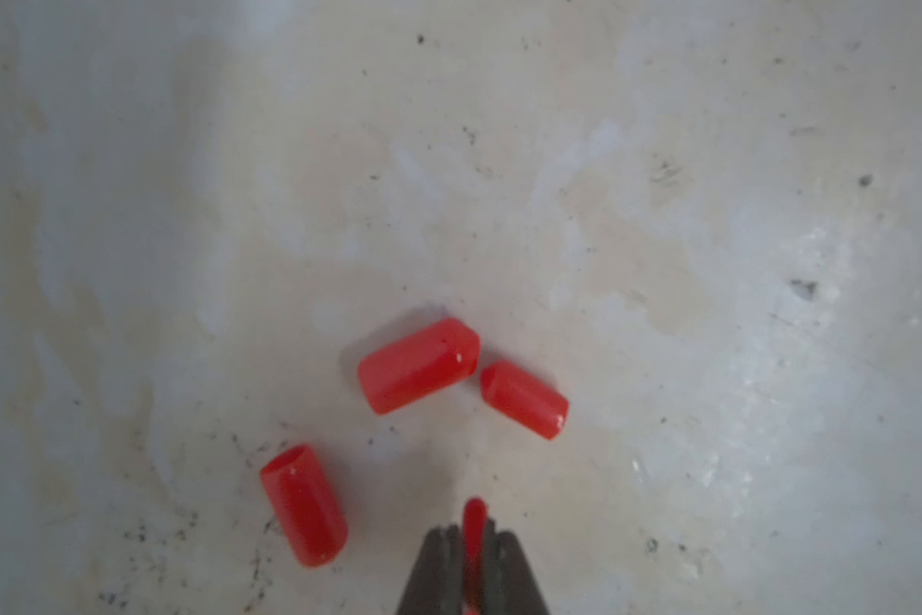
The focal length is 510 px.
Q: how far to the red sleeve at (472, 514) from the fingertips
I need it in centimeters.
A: Approx. 1.0 cm.
